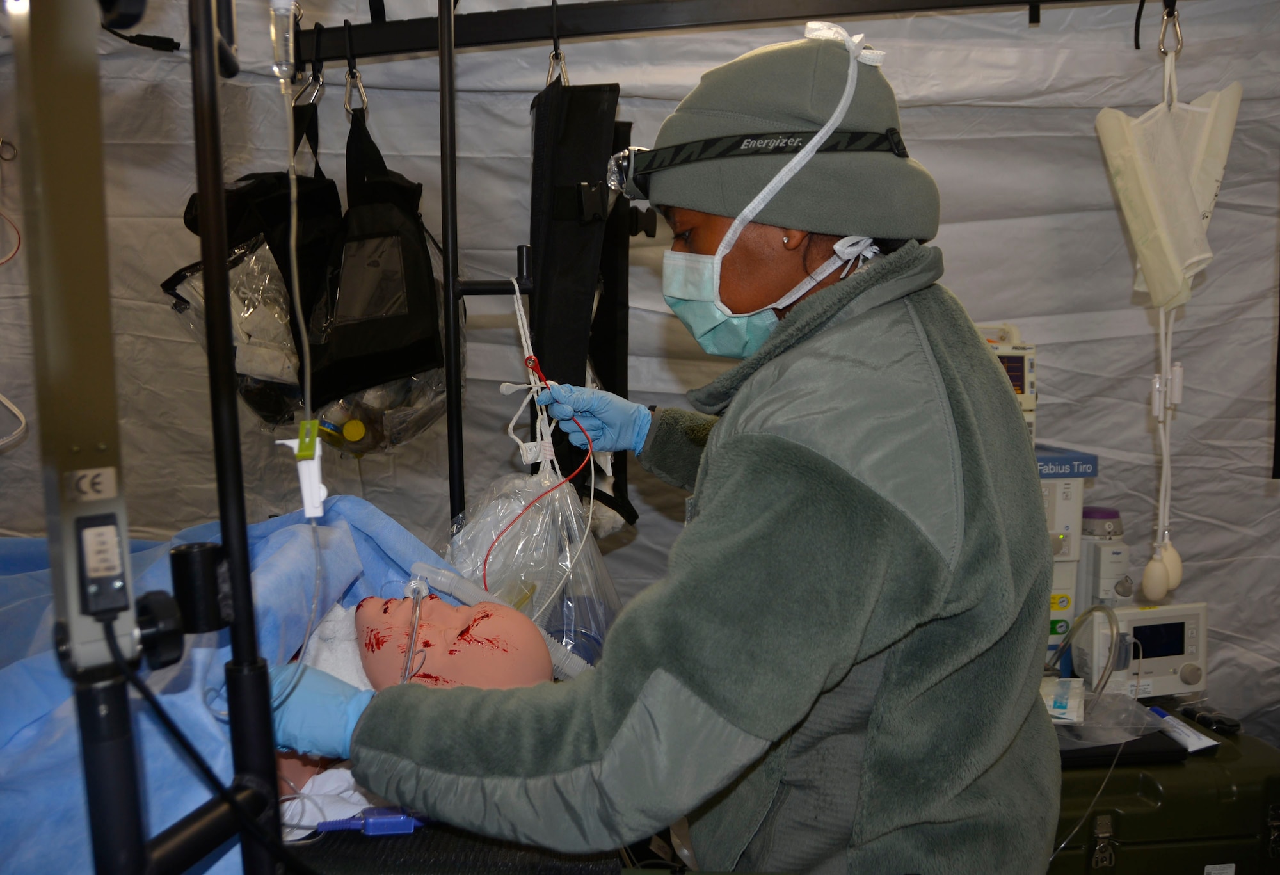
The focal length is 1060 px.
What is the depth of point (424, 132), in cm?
172.1
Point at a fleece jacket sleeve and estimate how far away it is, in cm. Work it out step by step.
Pixel: (664, 666)
Opposite edges: (429, 814), (895, 512)
Apparent size = sqrt((895 - 429)^2 + (814 - 512)^2) = 555 px
Physical size: about 38.7 cm
Depth = focal length * physical size / apparent size = 1060 * 38.7 / 555 = 73.9 cm
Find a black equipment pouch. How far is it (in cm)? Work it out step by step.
Pixel: (571, 243)
Opposite edges: (567, 86), (582, 493)
Apparent size = sqrt((582 - 567)^2 + (493 - 86)^2) = 407 px
Physical size: about 55.4 cm
Depth = focal length * physical size / apparent size = 1060 * 55.4 / 407 = 144.3 cm
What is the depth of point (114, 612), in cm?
57.9
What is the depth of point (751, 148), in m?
0.95
